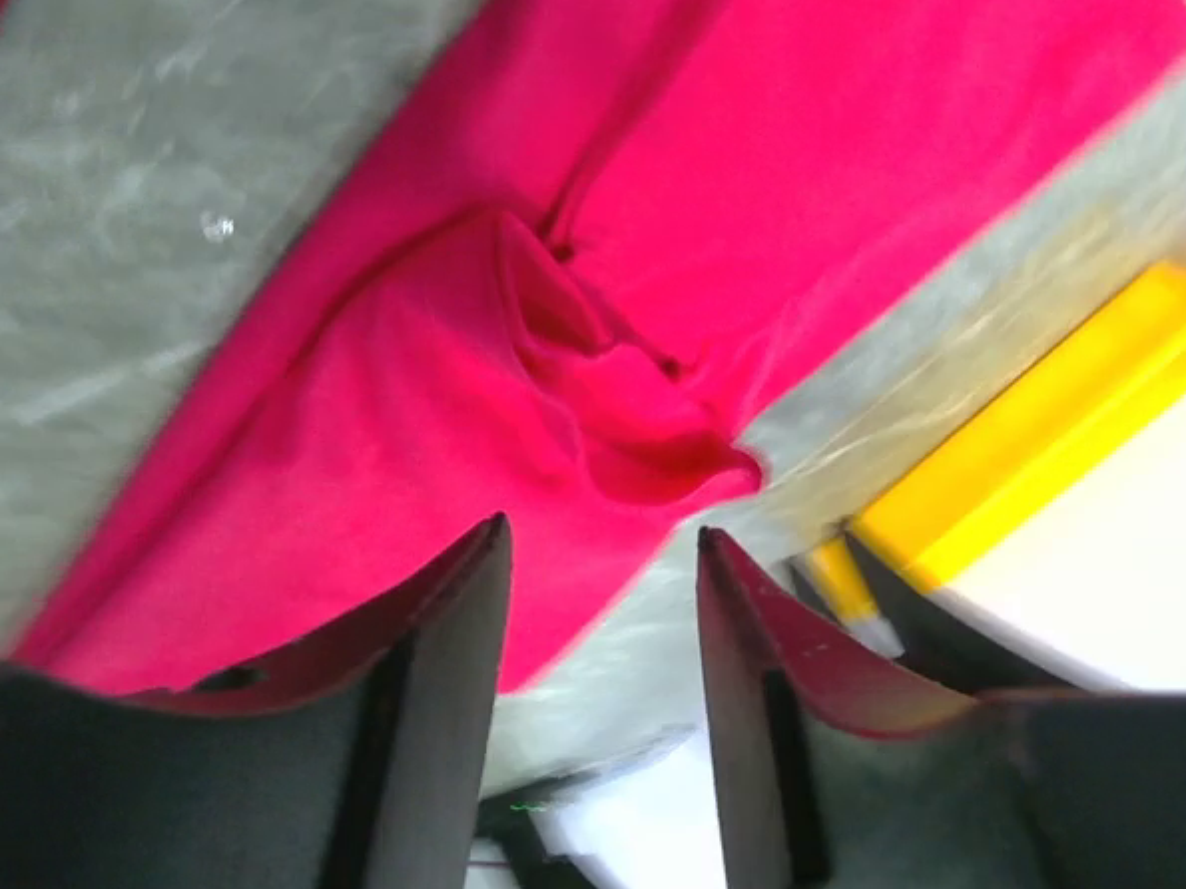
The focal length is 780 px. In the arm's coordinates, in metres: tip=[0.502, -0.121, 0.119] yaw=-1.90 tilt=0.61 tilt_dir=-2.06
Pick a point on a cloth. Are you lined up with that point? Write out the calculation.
Cloth: at (666, 178)
Where the gripper would land if lowered straight down: (410, 273)
Gap right in the image ≈ 0.077 m
Gap up in the image ≈ -0.004 m
Image right, in the arm's axes = (cos(yaw), sin(yaw)) = (cos(-1.90), sin(-1.90)) = (-0.323, -0.946)
Image up, in the arm's axes = (-sin(yaw), cos(yaw)) = (0.946, -0.323)
Move = gap right · image right + gap up · image up = 0.077 · (-0.323, -0.946) + (-0.004) · (0.946, -0.323) = (-0.029, -0.072) m
Target = tip + move = (0.502, -0.121) + (-0.029, -0.072) = (0.473, -0.193) m
Distance to move = √((-0.029)² + (-0.072)²) = 0.078 m
Lined up (within 0.02 m)? 0.078 ≥ 0.02, so no
